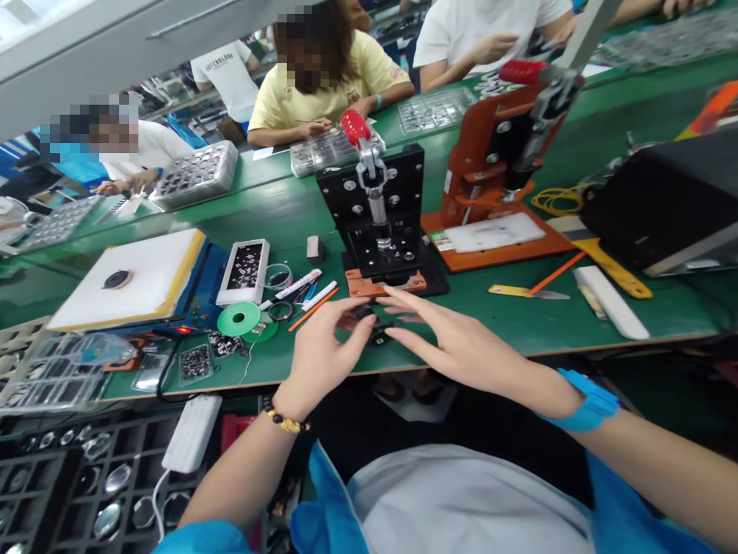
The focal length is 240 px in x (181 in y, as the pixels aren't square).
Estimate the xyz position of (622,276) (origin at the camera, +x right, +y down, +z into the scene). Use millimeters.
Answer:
(319, -2, 382)

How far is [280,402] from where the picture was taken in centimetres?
24.8

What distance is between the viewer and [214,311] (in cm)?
38.3

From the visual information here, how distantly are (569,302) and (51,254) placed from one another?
1.890 metres

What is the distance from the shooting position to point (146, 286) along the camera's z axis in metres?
0.302

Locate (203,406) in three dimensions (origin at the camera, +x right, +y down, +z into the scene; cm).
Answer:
(-32.2, 33.7, 41.4)

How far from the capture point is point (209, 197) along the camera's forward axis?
2.309 feet

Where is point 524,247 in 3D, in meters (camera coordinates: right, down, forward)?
(0.224, -0.059, 0.412)

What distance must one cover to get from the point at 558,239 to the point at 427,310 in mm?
291

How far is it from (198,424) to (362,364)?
364 millimetres

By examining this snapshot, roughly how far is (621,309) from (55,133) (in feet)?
9.421

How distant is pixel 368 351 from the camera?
36.7cm

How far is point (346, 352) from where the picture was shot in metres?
0.253

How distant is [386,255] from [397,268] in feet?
0.098

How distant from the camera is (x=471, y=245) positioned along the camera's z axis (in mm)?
418

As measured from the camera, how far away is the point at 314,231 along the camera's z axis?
1.836 feet

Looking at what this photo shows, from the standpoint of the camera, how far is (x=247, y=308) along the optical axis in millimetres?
349

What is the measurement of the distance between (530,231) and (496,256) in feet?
0.221
